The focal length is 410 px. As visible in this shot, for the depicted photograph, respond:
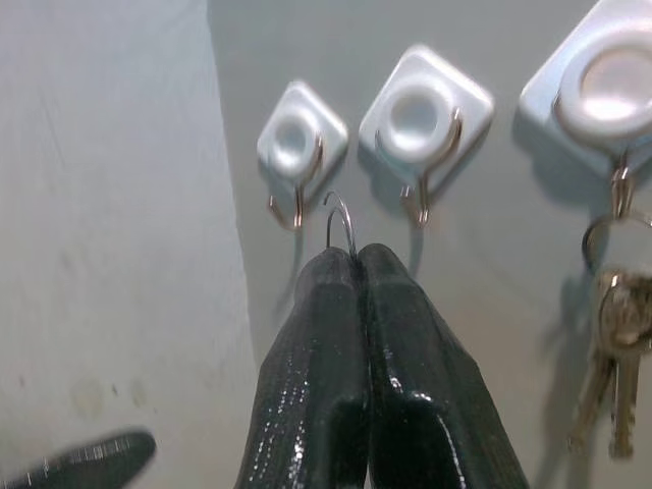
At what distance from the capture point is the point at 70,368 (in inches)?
16.48

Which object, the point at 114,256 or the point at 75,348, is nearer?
the point at 114,256

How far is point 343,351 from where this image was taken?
2.44 inches

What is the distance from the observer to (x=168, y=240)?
0.892ft

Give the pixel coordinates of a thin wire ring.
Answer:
(341, 220)

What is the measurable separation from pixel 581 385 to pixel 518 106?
9.1cm

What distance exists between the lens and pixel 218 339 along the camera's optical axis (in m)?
0.256

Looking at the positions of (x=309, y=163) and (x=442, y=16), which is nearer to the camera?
(x=442, y=16)

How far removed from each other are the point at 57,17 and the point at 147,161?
0.137 meters

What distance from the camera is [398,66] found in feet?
0.502

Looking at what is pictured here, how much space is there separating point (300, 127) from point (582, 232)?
116 mm

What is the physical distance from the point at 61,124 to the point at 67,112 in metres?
0.016

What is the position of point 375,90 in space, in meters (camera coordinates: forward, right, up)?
(0.161, 0.020, 0.058)

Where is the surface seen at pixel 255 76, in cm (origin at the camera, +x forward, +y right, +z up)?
(19.8, -3.3, 7.7)

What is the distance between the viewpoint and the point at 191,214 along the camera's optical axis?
0.252 meters

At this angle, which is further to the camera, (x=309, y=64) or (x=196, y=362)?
(x=196, y=362)

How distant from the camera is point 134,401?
0.345 m

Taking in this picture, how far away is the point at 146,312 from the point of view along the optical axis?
0.305 meters
